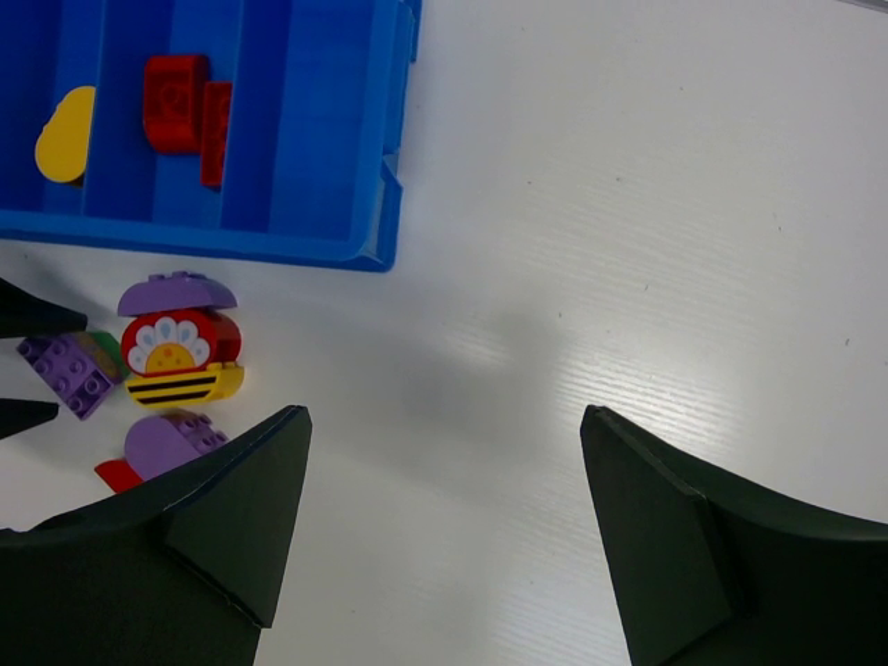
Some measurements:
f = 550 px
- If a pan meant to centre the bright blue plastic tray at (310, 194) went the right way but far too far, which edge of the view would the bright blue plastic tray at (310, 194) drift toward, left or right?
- right
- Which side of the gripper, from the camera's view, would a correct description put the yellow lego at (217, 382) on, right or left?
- left
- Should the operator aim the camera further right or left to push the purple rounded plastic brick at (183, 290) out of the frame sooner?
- right
